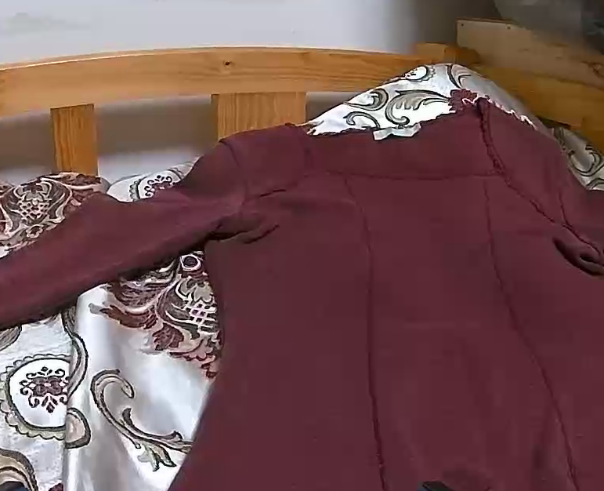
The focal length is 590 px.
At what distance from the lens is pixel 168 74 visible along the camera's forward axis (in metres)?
0.658

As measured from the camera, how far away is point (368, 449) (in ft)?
1.015

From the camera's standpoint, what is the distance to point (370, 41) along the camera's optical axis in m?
0.807

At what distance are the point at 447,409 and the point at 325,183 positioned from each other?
0.282 metres

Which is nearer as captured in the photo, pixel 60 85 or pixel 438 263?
pixel 438 263

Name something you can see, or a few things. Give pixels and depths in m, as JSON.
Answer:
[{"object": "wooden rail", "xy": [60, 79], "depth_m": 0.616}]

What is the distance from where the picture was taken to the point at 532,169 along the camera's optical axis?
566mm

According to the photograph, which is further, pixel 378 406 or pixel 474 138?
pixel 474 138

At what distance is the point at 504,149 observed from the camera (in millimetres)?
573

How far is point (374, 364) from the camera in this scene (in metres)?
0.374

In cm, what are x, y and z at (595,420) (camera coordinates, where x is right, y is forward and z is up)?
(18.1, 31.9, -9.7)

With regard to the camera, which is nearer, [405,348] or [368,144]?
[405,348]

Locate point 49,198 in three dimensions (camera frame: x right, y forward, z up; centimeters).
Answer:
(-26.2, 59.0, 5.7)

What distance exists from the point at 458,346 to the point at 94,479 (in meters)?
0.247

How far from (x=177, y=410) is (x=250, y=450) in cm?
6.3

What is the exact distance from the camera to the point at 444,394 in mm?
348

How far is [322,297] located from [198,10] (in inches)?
18.20

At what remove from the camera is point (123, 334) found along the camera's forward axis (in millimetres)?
405
